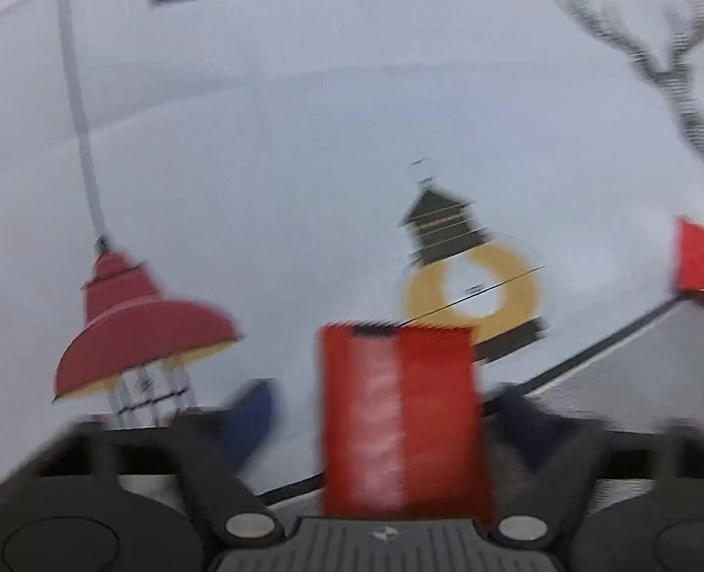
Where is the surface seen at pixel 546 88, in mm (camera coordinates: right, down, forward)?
(102, -105, 216)

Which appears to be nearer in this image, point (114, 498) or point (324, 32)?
point (114, 498)

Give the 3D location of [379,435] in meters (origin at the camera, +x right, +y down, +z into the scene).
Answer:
(0.008, 0.047, 0.141)

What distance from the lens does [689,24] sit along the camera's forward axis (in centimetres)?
25.8

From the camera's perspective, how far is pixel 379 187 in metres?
0.185

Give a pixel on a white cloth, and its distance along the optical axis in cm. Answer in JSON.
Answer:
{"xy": [308, 111], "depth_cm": 18.2}

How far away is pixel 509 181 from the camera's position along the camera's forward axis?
7.83 inches

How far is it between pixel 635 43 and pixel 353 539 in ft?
1.099

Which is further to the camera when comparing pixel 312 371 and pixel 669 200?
pixel 669 200

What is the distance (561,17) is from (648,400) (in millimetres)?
222

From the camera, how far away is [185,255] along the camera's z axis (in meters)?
0.163

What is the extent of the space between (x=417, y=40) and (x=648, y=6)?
0.712 feet

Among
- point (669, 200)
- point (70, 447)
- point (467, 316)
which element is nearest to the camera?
point (70, 447)

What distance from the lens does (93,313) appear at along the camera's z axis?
0.152 metres

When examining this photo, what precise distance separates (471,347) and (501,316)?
22mm

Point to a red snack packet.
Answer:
[402, 423]

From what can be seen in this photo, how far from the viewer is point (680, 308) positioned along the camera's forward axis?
178 millimetres

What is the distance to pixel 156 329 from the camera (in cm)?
15.5

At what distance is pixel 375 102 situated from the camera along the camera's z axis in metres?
0.189
